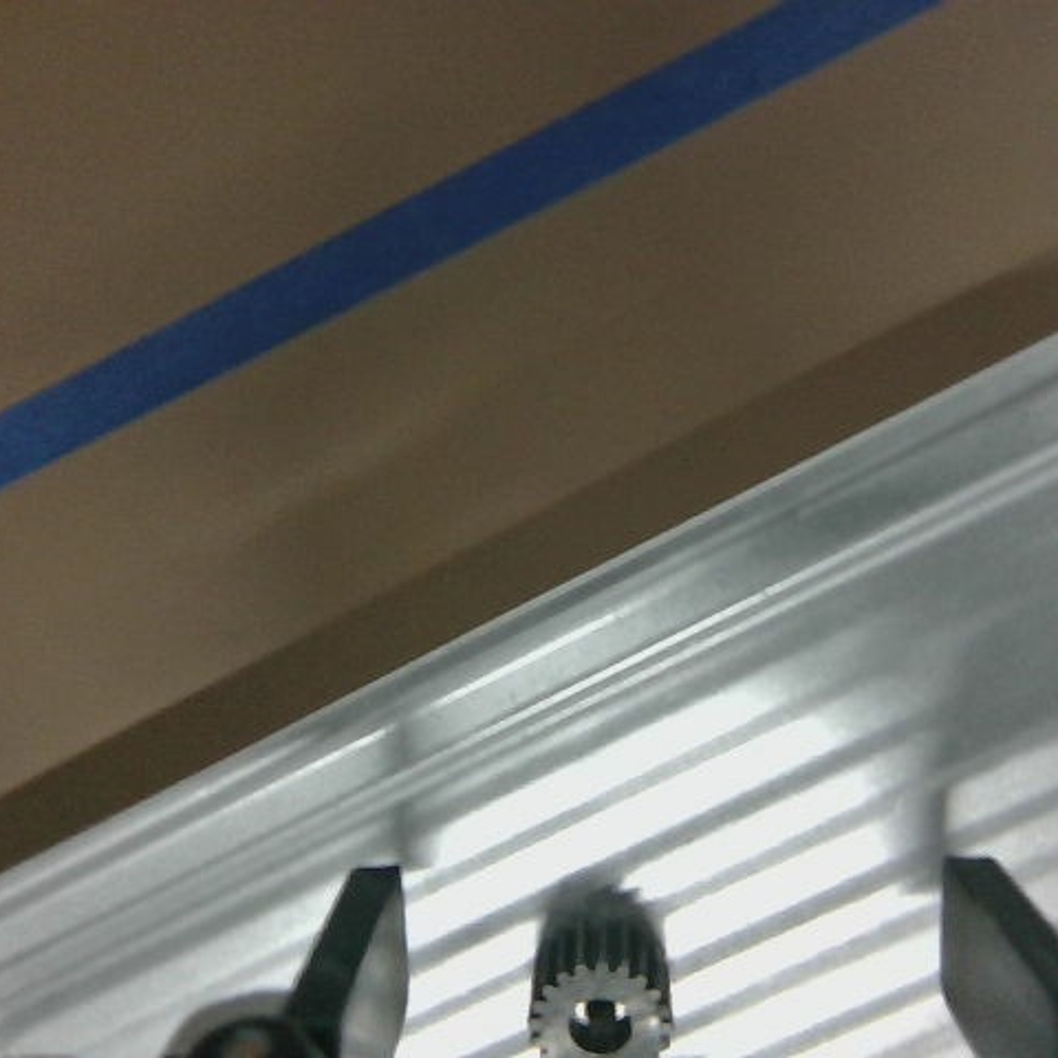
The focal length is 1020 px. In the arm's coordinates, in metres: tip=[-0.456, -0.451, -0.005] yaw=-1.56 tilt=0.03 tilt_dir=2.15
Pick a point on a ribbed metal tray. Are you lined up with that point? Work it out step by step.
Ribbed metal tray: at (992, 629)
Going straight down, the gripper lands at: (670, 905)
Error right in the image ≈ 0.047 m
Error up in the image ≈ 0.043 m
Image right, in the arm's axes = (cos(yaw), sin(yaw)) = (cos(-1.56), sin(-1.56)) = (0.011, -1.000)
Image up, in the arm's axes = (-sin(yaw), cos(yaw)) = (1.000, 0.011)
Move = error right * image right + error up * image up = 0.047 * (0.011, -1.000) + 0.043 * (1.000, 0.011) = (0.044, -0.047) m
New position = tip + move = (-0.456, -0.451) + (0.044, -0.047) = (-0.412, -0.498) m
Distance to move = sqrt(0.044^2 + (-0.047)^2) = 0.064 m
Lined up (within 0.02 m)? 0.064 >= 0.02, so no
